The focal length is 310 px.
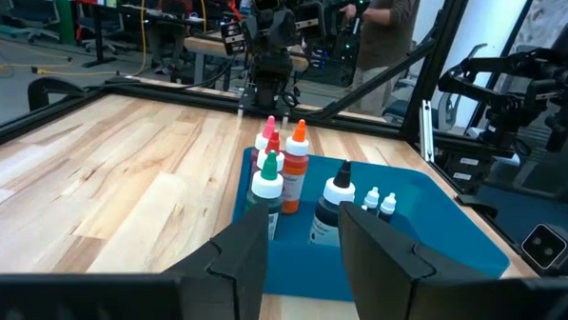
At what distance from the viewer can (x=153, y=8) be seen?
10.456ft

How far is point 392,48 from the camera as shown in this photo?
1.631 meters

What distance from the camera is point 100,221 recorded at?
13.02 inches

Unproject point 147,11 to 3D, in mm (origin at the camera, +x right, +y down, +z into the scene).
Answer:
(-1399, -1519, 3132)

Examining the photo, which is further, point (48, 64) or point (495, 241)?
point (48, 64)

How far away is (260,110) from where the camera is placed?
755 mm

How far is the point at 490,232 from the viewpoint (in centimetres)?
46.2

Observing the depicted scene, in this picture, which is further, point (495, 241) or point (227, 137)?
point (227, 137)

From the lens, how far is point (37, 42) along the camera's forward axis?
3557mm

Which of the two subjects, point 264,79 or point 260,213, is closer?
point 260,213

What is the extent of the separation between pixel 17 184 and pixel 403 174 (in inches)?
19.51

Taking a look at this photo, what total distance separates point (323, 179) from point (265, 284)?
19.2 centimetres

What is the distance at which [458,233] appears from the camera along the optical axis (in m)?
0.340

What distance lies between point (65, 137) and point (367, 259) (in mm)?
563

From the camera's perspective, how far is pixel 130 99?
0.719 metres

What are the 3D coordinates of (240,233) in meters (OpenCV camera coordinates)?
(-0.011, 0.019, 0.079)

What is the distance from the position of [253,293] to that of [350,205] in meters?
0.043
